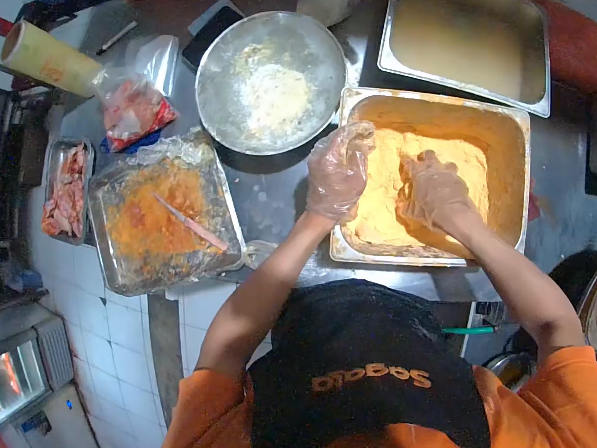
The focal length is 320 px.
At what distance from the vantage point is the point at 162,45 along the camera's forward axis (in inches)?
22.74

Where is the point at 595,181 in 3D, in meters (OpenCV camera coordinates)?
(0.979, -0.119, 0.687)

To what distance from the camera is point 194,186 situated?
2.059ft

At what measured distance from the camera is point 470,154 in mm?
546

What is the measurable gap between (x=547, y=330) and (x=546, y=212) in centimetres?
64.4

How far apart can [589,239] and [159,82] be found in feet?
4.41

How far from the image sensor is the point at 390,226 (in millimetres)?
556

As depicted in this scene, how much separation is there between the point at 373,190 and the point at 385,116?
5.67 inches

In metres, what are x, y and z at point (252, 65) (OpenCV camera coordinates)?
(-0.104, -0.316, 0.574)

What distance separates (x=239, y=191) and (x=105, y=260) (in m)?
0.38

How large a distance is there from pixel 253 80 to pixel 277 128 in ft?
0.38

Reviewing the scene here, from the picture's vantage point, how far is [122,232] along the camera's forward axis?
655mm

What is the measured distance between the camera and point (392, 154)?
56.6 cm

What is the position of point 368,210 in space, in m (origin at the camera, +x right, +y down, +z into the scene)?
(0.131, -0.025, 0.576)

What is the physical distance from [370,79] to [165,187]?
489 millimetres

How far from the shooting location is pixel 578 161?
0.70m

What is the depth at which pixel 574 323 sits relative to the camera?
0.930ft

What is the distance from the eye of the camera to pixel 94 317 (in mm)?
1652
